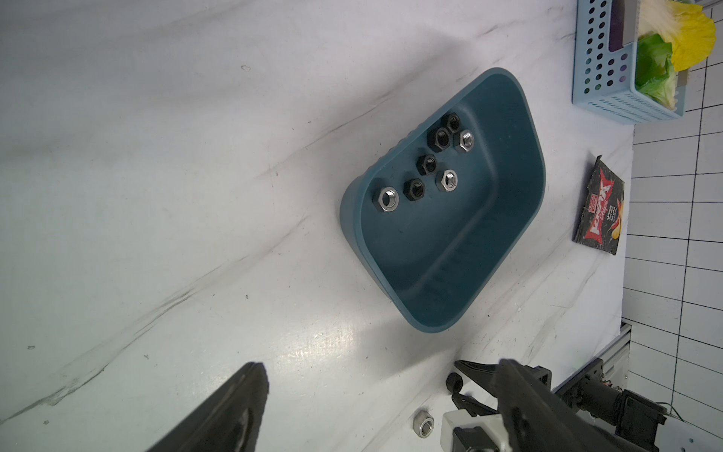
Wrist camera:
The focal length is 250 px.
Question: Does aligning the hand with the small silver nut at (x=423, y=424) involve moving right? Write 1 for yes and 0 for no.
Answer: 1

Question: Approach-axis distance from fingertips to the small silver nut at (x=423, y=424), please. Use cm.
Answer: About 11.6 centimeters

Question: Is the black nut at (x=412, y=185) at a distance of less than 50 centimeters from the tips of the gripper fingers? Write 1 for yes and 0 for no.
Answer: 1

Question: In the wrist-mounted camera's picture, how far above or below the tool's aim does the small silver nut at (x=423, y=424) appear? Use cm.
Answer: 26.0 centimeters down

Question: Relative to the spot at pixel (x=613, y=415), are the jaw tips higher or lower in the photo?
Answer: Higher

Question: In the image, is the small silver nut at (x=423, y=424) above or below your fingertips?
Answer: Below

